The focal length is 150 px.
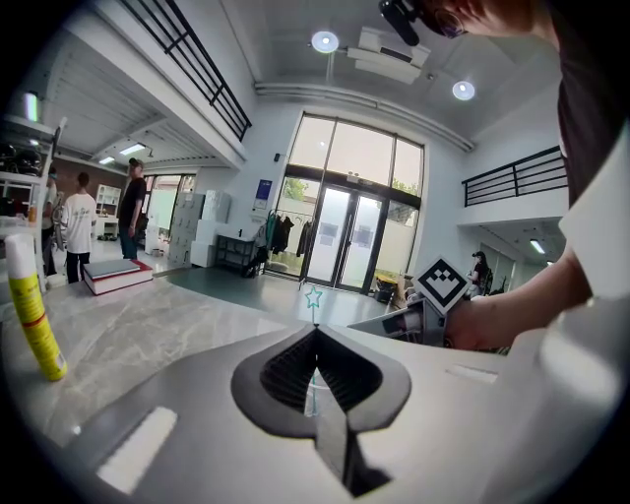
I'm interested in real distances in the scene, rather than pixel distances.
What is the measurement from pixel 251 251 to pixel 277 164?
2.076m

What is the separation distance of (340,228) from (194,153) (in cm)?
420.0

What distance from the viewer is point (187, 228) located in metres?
2.796

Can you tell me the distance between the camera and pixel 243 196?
10.402 ft

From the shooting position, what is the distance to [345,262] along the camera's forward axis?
3.511 m

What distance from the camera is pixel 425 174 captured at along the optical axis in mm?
3083

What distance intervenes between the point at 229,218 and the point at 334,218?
2490 mm

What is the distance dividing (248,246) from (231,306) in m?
2.854

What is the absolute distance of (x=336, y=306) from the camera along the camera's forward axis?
2.552m

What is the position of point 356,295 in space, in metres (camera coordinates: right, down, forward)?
(1.014, 1.059, 3.329)

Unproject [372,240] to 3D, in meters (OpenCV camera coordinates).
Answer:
(1.432, -0.247, 3.458)

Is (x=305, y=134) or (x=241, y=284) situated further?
(x=305, y=134)

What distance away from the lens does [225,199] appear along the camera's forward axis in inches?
118.10

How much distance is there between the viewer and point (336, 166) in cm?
334.4

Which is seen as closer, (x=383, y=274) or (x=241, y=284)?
(x=241, y=284)

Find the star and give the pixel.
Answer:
[313, 296]

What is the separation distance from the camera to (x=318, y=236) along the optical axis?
3.497 m

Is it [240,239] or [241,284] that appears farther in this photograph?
[240,239]
